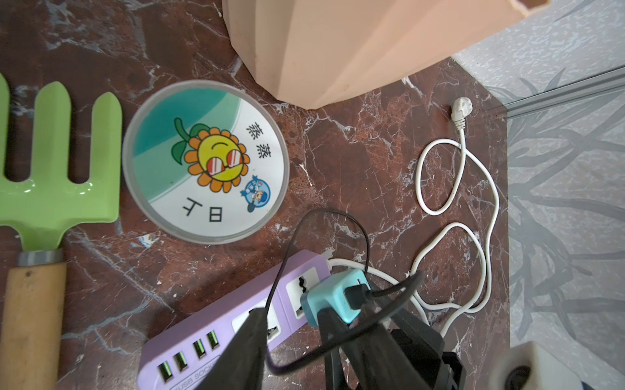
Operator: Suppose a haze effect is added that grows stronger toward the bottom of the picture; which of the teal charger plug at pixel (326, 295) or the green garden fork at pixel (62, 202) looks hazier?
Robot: The teal charger plug
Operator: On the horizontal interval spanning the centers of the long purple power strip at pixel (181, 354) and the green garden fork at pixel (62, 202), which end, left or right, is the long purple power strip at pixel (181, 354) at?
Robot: Right
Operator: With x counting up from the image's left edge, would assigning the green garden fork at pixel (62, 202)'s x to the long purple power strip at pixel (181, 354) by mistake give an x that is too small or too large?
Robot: Too small
